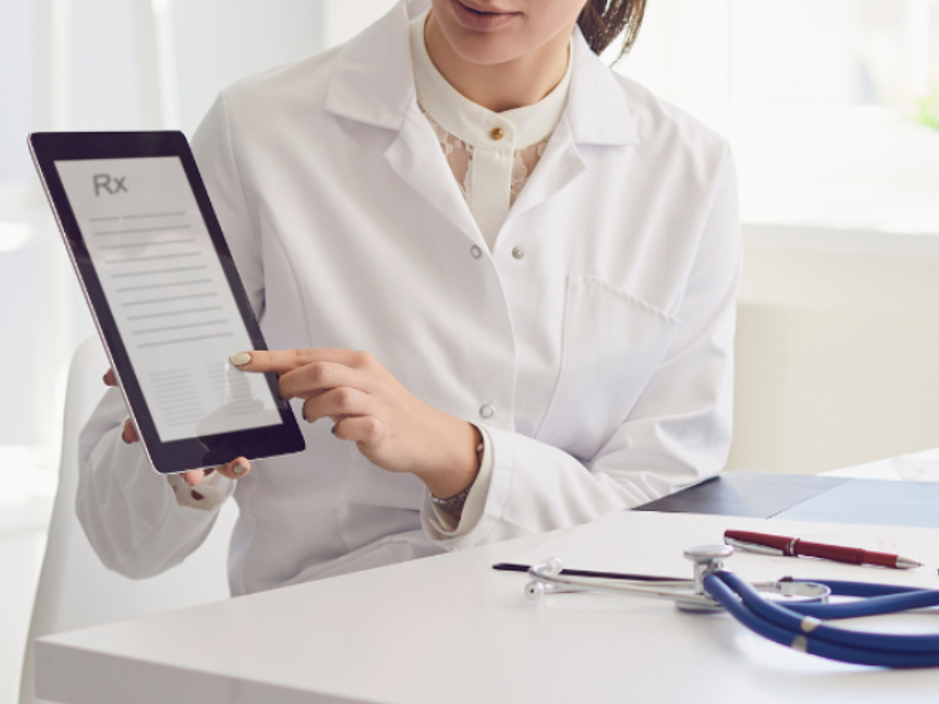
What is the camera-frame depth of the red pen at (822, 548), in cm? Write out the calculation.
Opposite edges: (724, 537), (921, 564)
Actual size parallel to the image plane ≈ 13.2 cm
Size in pixels = √((921 - 724)² + (564 - 537)²) = 199 px
Focal length ≈ 2210 px
Depth = focal length · actual size / size in pixels = 2210 · 13.2 / 199 = 146.6 cm
